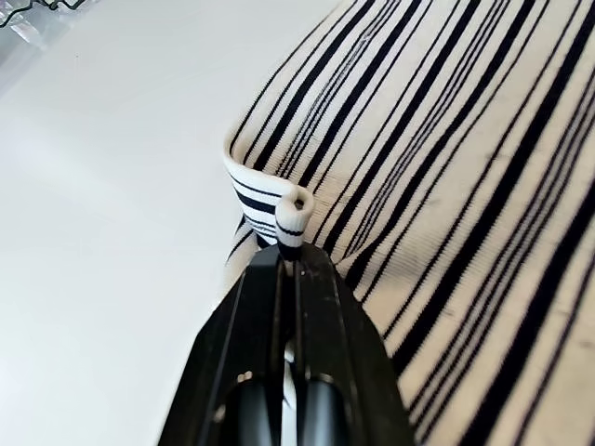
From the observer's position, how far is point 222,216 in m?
0.121

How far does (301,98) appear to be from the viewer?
132 millimetres

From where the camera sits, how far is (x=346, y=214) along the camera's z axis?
0.105 metres

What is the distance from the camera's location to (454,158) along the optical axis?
101 millimetres

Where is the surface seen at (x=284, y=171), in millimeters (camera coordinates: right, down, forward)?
(-7, -30, 121)

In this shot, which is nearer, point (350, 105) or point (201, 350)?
point (201, 350)

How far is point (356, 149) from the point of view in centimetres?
11.4

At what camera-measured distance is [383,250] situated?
0.313 ft

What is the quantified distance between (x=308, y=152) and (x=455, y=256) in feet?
0.229

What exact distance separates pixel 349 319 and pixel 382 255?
0.130ft

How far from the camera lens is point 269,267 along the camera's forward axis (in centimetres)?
7.5

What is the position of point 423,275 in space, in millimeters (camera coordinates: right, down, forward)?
(39, 11, 89)

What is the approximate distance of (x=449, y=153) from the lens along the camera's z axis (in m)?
0.102

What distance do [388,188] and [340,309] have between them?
0.059 metres

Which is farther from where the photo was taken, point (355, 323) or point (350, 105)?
point (350, 105)

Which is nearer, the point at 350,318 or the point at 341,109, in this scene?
the point at 350,318
